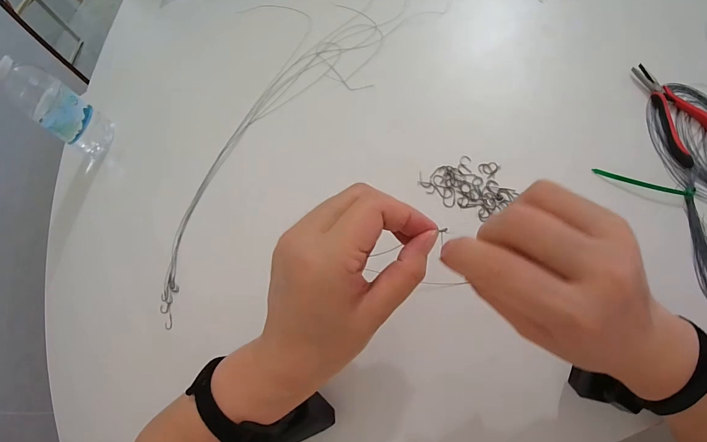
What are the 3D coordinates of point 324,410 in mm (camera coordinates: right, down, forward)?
(-25, 146, 263)

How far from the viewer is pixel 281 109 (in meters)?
0.37

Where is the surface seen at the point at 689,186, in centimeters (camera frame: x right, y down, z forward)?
(30.8, -3.5, 24.1)

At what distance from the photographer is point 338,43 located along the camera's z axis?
383mm

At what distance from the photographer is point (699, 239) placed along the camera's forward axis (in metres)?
0.23

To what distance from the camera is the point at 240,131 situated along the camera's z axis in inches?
14.89

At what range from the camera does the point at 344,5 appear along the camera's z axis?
0.40 metres

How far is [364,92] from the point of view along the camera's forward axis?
1.156 ft

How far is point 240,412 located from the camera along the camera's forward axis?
202mm

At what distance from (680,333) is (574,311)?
0.10m

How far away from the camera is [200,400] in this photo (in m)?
0.21

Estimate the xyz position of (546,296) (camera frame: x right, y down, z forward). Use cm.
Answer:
(7.4, 2.9, 12.8)

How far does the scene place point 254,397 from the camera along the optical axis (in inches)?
7.94
